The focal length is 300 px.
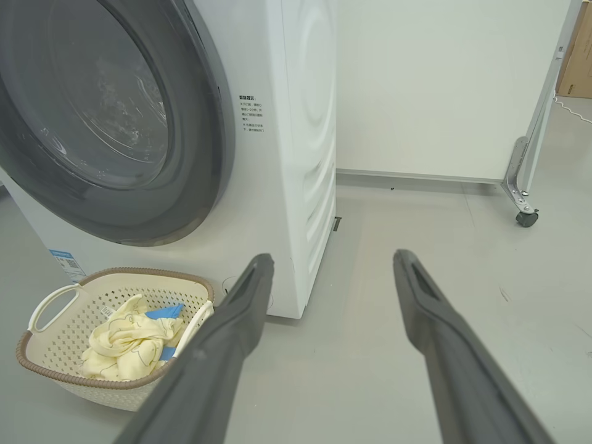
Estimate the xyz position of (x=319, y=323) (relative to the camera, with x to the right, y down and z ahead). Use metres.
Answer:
(0.052, 0.218, 0.662)

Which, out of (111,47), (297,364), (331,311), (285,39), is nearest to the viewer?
(285,39)

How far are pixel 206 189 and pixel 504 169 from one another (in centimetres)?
99.4

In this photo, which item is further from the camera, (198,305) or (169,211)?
(198,305)

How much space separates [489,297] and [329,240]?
0.437 metres

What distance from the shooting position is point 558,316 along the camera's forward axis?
23.65 inches

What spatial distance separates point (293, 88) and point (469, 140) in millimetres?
772

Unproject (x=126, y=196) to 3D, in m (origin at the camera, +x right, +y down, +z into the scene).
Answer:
(-0.277, -0.042, 0.540)

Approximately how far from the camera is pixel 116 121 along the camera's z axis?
0.537 m

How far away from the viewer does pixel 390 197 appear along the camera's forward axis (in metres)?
1.078

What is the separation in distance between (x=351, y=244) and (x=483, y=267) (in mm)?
354

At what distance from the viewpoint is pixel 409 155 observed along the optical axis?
101.7 centimetres

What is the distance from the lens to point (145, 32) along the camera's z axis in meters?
0.376

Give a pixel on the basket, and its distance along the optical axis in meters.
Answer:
(65,345), 0.588 meters

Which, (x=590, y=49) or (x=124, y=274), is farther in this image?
(x=590, y=49)

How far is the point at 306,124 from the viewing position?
1.720ft

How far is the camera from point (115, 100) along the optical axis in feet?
1.677

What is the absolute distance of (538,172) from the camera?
114.9cm
